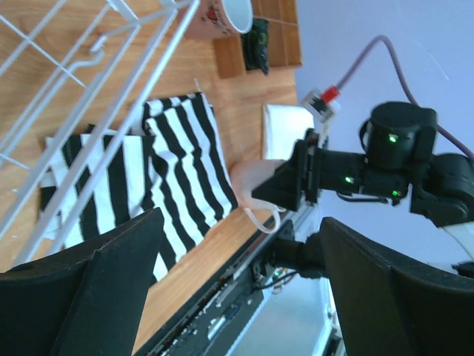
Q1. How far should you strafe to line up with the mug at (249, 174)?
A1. right 0.8 centimetres

